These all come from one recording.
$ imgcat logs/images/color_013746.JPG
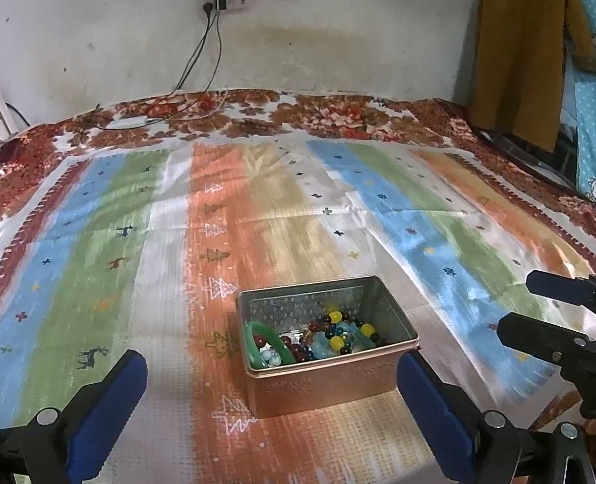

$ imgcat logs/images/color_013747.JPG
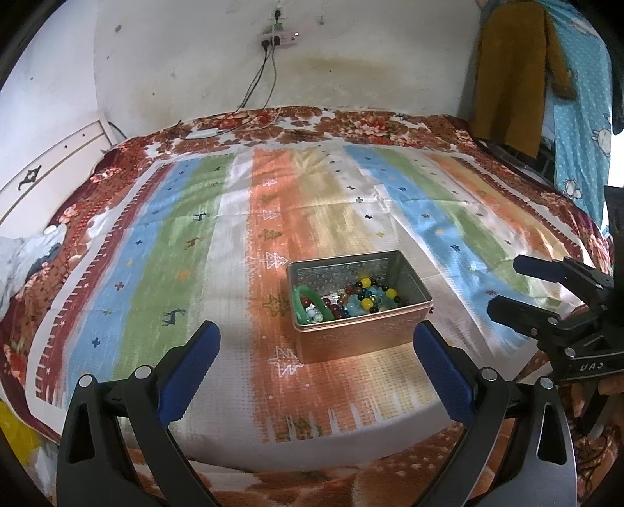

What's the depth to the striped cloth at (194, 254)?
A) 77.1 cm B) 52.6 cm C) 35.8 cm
C
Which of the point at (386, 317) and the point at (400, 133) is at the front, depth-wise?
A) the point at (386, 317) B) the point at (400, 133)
A
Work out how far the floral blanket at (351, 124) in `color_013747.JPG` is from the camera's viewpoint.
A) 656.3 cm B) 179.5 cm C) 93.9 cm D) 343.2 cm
C
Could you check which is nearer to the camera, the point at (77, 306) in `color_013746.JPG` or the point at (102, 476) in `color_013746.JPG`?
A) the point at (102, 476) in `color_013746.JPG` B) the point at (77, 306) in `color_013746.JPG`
A
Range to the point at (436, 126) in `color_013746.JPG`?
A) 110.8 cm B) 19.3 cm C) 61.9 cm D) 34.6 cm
A
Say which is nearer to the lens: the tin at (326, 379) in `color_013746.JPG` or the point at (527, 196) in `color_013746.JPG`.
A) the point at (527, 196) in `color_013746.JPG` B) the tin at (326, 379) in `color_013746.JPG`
B
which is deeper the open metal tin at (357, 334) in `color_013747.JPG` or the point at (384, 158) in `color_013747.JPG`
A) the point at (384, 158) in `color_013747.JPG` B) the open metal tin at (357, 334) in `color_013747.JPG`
A
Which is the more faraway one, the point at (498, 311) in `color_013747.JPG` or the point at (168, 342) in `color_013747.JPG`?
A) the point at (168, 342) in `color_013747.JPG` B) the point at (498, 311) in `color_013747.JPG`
A
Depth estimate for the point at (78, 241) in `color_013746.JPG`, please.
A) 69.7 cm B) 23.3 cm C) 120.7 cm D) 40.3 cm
D
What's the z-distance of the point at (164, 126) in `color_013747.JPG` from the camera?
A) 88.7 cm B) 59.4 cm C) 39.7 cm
A
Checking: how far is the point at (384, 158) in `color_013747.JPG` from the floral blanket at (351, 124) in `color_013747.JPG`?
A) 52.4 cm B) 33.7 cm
B
